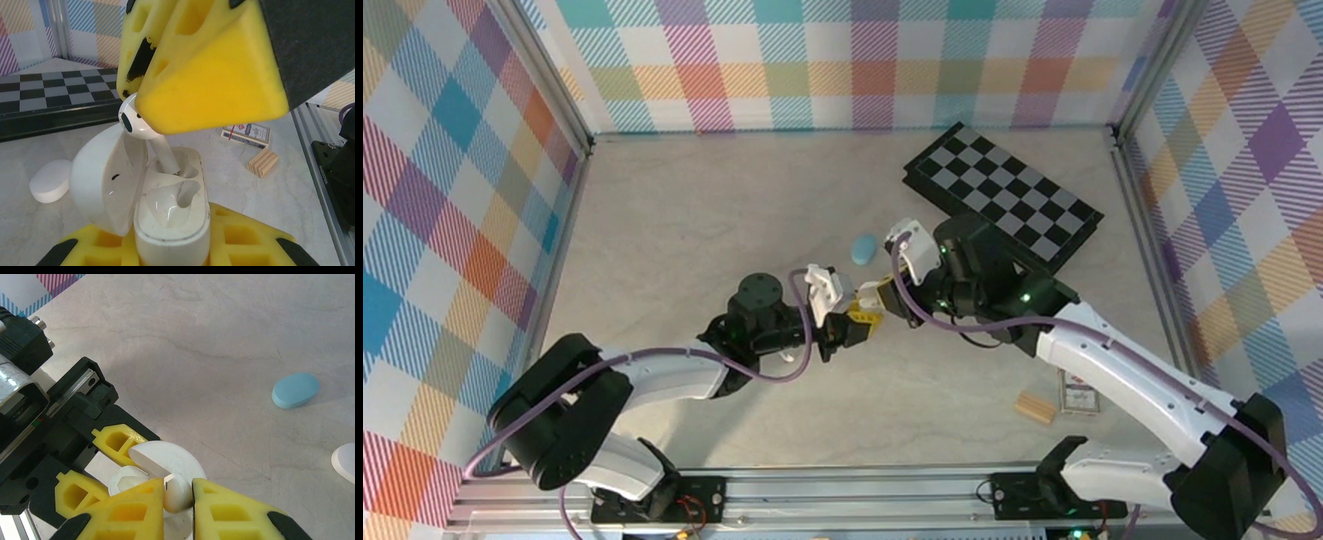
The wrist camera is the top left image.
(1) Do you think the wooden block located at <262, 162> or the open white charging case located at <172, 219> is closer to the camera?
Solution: the open white charging case
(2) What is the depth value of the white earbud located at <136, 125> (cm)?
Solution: roughly 6.3 centimetres
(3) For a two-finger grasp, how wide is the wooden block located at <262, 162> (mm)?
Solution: roughly 30 millimetres
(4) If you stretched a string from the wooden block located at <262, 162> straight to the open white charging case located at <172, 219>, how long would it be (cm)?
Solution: roughly 33.7 centimetres
